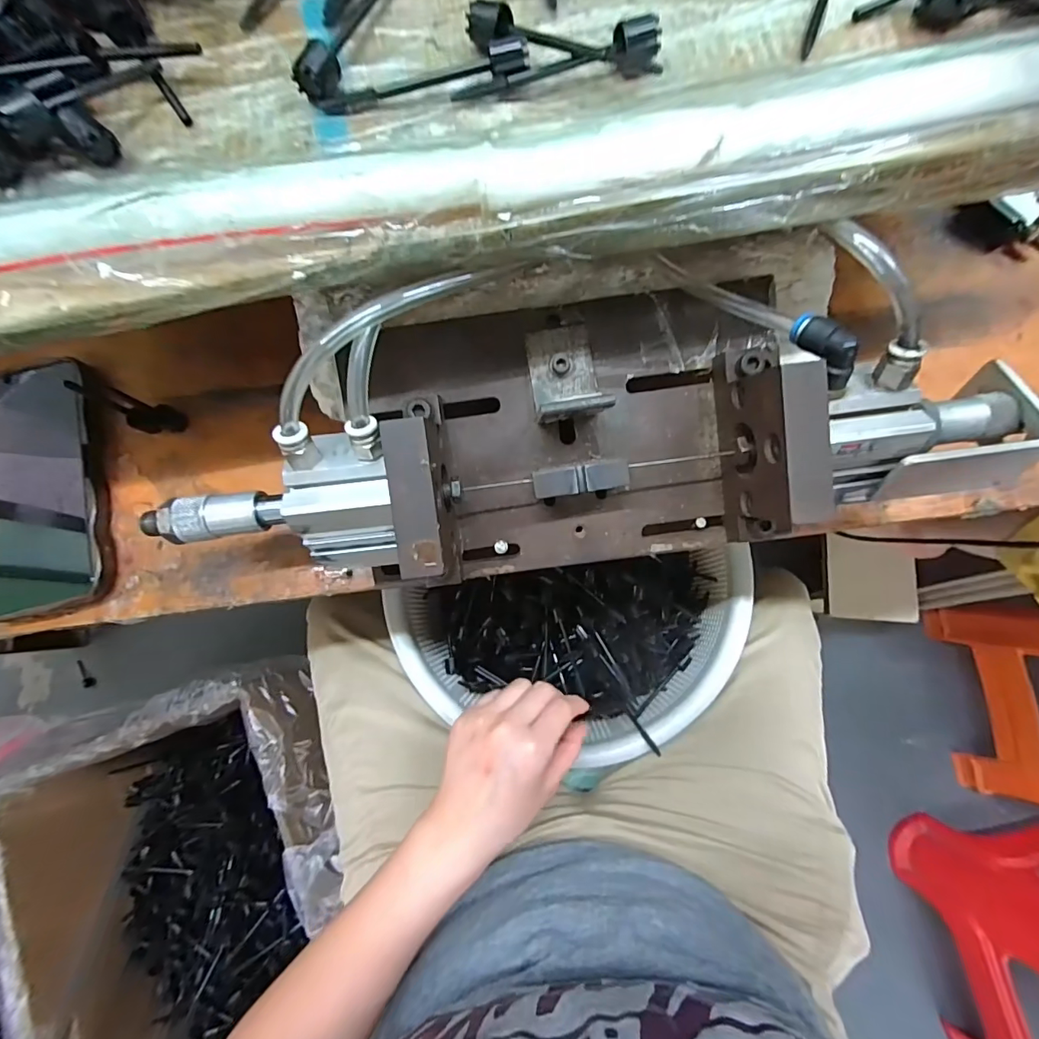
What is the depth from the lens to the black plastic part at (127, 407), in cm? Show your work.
Opposite edges: (63, 383), (189, 425)
True span parallel to the image plane ≈ 8.3 cm
Span in pixels = √((189 - 63)² + (425 - 383)²) = 133 px
Focal length ≈ 490 px
Distance from the camera = focal length · true span / span in pixels = 490 · 8.3 / 133 = 30.6 cm
